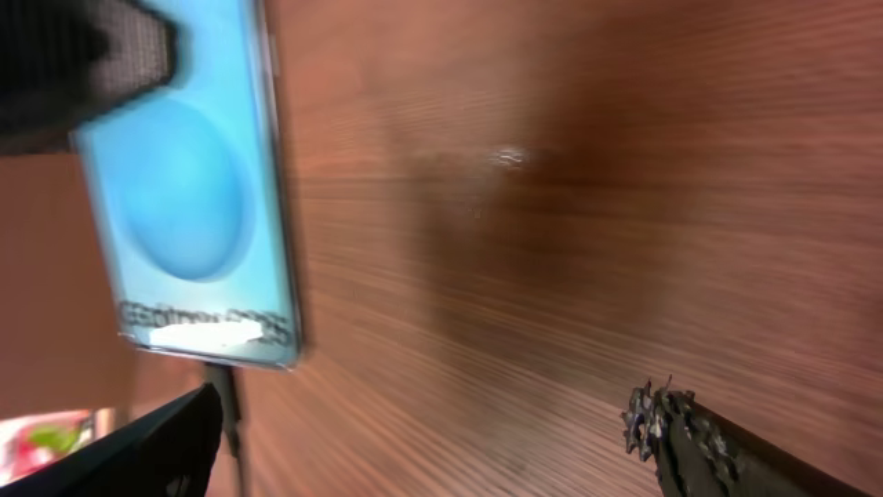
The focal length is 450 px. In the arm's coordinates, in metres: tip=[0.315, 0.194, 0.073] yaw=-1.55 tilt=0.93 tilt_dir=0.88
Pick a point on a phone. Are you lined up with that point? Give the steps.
Phone: pixel (180, 152)
Going straight down, the gripper lands at: (614, 369)
Error right in the picture ≈ -0.060 m
Error up in the picture ≈ 0.062 m
Picture right, in the arm's axes = (cos(yaw), sin(yaw)) = (cos(-1.55), sin(-1.55)) = (0.021, -1.000)
Picture up, in the arm's axes = (-sin(yaw), cos(yaw)) = (1.000, 0.021)
Move = error right · picture right + error up · picture up = -0.060 · (0.021, -1.000) + 0.062 · (1.000, 0.021) = (0.061, 0.061) m
Goal = tip + move = (0.315, 0.194) + (0.061, 0.061) = (0.376, 0.255) m
Distance to move = √(0.061² + 0.061²) = 0.086 m
Lined up (within 0.02 m)? 0.086 ≥ 0.02, so no
